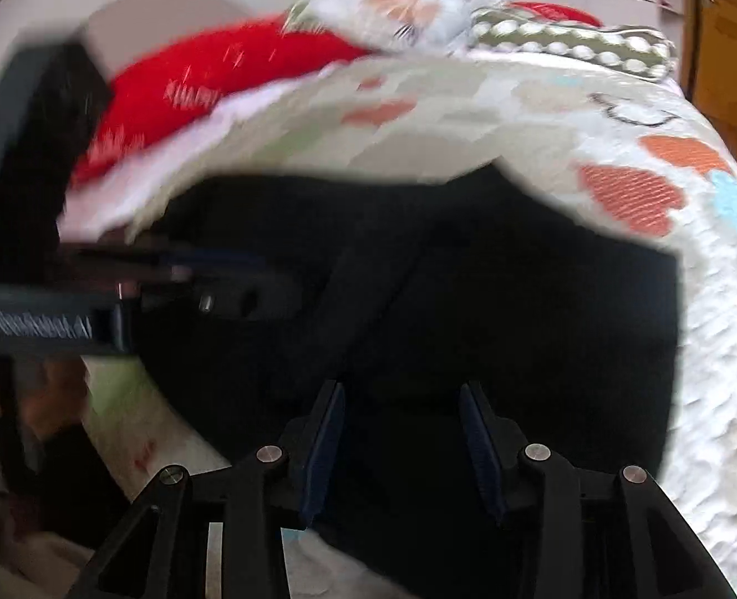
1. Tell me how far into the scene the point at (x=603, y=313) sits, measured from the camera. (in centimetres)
Around 12.2 cm.
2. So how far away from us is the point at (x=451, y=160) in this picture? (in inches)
About 10.1 in from the camera.
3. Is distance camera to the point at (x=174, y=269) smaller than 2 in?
Nope
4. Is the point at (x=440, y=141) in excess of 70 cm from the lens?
Nope
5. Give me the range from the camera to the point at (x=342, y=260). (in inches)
It's roughly 6.7 in from the lens.
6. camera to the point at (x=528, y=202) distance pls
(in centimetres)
Its depth is about 16.9 cm.
